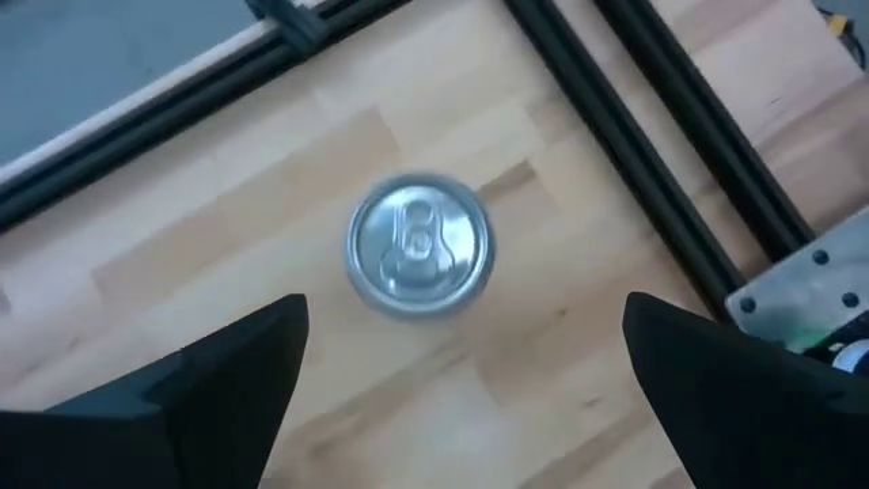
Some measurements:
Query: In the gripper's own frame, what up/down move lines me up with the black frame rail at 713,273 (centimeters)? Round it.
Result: down: 6
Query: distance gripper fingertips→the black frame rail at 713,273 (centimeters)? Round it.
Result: 25
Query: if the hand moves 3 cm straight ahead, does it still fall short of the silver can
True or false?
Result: true
